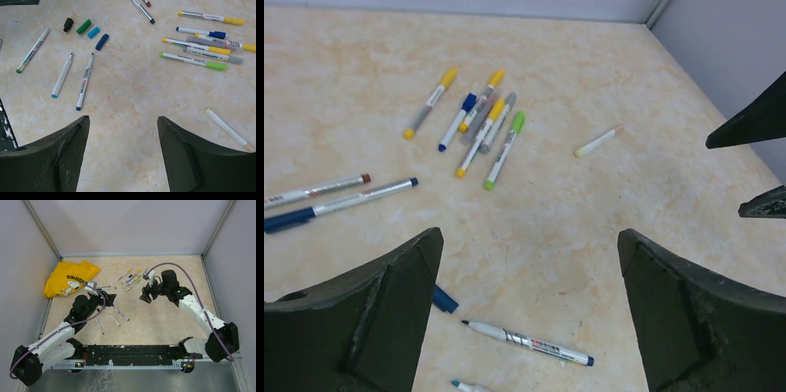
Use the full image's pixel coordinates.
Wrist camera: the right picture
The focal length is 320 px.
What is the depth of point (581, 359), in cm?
30.7
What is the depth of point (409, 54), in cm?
45.0
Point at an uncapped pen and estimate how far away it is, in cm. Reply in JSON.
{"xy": [526, 341], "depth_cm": 30.0}
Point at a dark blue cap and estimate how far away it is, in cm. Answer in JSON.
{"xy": [445, 300], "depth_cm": 29.2}
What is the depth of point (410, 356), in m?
0.111
